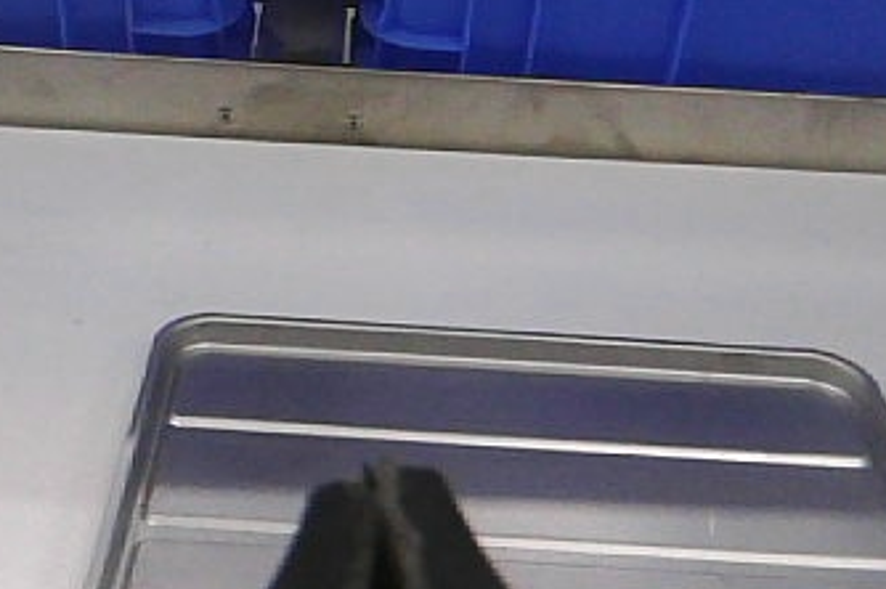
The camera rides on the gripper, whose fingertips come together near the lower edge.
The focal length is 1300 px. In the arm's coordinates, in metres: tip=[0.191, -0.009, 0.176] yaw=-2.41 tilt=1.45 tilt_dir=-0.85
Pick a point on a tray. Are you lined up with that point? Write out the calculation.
Tray: at (714, 521)
Where the gripper would land if it went straight down: below the picture
Error right in the picture ≈ 0.104 m
Error up in the picture ≈ 0.207 m
Picture right, in the arm's axes = (cos(yaw), sin(yaw)) = (cos(-2.41), sin(-2.41)) = (-0.744, -0.668)
Picture up, in the arm's axes = (-sin(yaw), cos(yaw)) = (0.668, -0.744)
Move = error right × picture right + error up × picture up = 0.104 × (-0.744, -0.668) + 0.207 × (0.668, -0.744) = (0.061, -0.223) m
New position = tip + move = (0.191, -0.009) + (0.061, -0.223) = (0.252, -0.232) m
Distance to move = √(0.061² + (-0.223)²) = 0.231 m
Lined up (within 0.02 m)? 0.231 ≥ 0.02, so no
